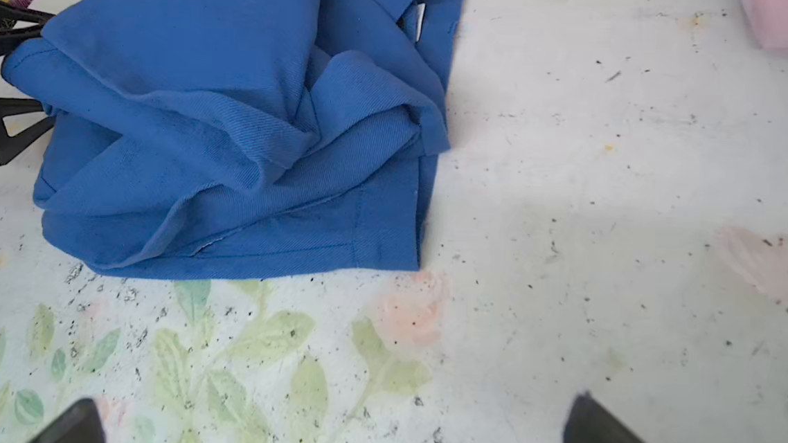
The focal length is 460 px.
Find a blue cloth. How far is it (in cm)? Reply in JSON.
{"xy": [241, 86], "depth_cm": 29.2}
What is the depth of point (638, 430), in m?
0.21
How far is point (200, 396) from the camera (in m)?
0.30
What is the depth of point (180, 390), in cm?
30.5
